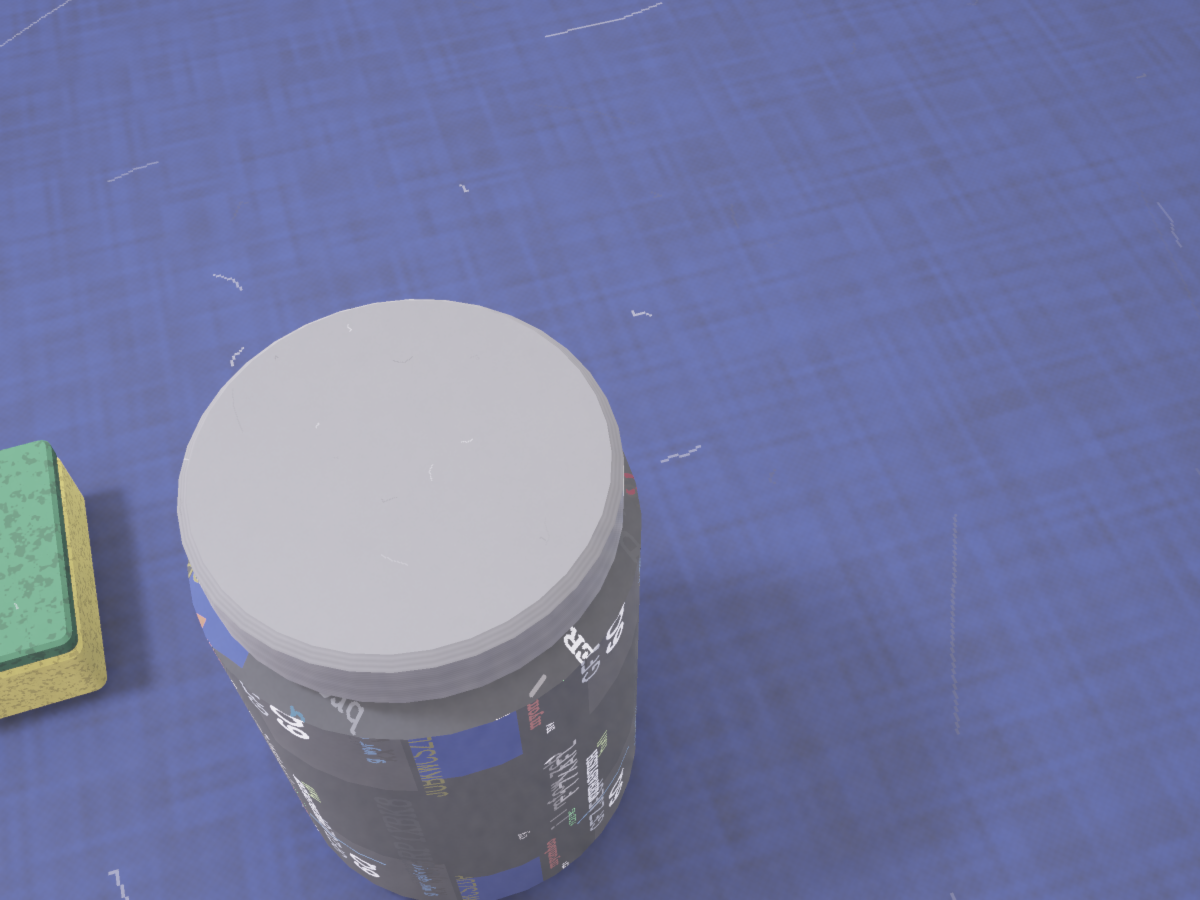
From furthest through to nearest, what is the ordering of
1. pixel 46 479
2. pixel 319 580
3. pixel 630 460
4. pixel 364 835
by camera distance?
pixel 630 460 → pixel 46 479 → pixel 364 835 → pixel 319 580

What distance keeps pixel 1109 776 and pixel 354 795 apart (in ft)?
0.579

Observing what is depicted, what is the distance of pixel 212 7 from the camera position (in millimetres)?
466

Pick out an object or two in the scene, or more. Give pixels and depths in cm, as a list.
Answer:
- jar (425, 589): 20.0 cm

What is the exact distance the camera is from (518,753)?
224mm

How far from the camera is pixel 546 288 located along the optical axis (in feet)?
1.281

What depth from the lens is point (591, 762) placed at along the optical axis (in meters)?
0.253

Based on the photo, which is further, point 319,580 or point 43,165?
point 43,165

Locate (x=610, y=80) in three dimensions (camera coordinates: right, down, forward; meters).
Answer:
(0.004, -0.123, 0.442)

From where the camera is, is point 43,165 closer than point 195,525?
No

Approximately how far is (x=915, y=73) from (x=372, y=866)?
1.019ft

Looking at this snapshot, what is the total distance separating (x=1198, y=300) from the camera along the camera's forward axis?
0.385m

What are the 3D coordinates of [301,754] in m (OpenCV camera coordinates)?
(-0.051, 0.052, 0.227)

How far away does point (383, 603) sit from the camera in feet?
0.653

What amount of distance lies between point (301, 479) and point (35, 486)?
0.140m

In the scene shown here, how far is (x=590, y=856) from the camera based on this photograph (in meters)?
0.296

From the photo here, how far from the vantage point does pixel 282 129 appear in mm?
430

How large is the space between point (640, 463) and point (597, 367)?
0.114 feet
